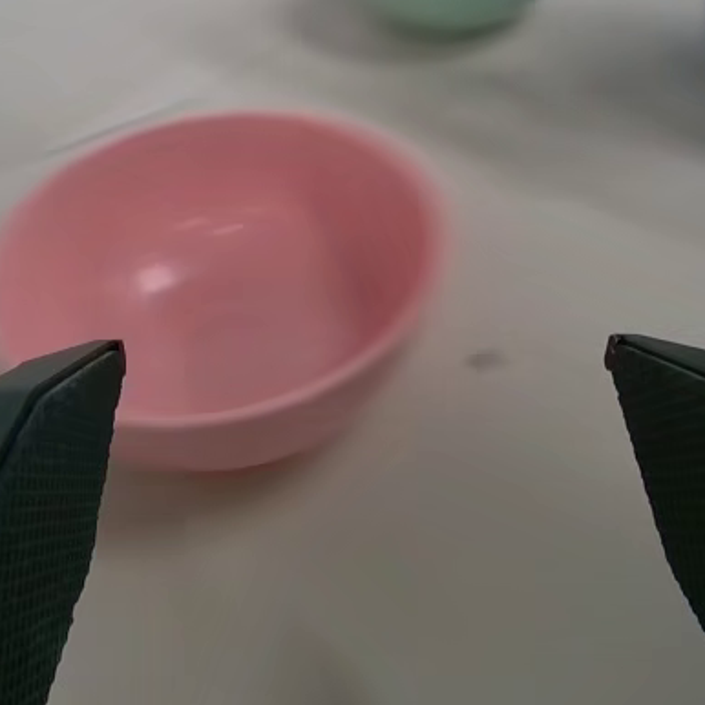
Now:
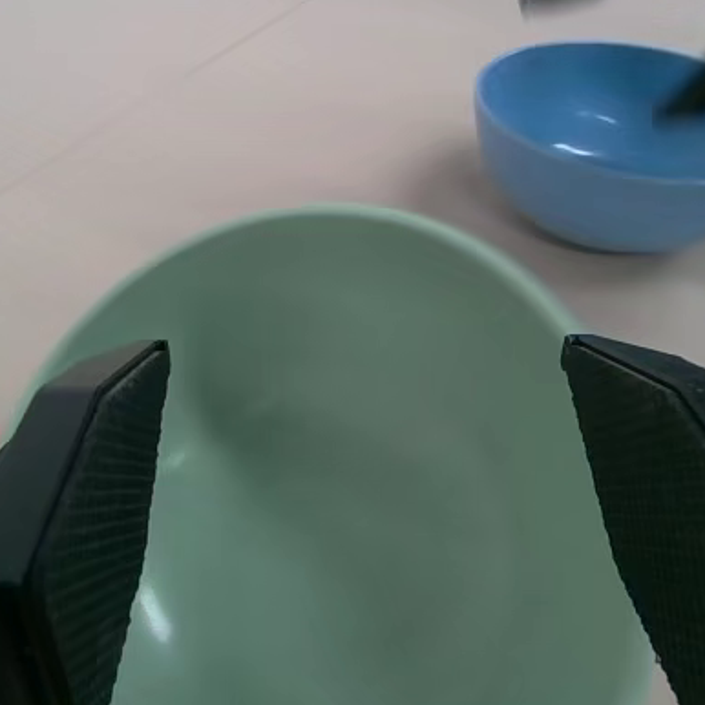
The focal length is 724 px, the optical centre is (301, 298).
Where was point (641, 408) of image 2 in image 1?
on the gripper
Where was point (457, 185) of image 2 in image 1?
[676, 65]
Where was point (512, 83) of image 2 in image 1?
out of view
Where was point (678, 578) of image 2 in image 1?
on the gripper
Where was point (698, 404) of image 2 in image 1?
on the gripper
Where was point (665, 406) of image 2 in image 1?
on the gripper
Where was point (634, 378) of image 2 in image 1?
on the gripper
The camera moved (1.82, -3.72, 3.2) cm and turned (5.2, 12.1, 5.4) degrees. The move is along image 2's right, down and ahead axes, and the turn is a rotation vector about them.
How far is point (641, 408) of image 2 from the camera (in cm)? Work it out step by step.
In image 1: it moves with the camera, so can't triangulate
Estimated depth ~ 7.9 cm
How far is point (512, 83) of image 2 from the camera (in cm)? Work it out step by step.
In image 1: out of view, so can't triangulate
Estimated depth ~ 34.2 cm
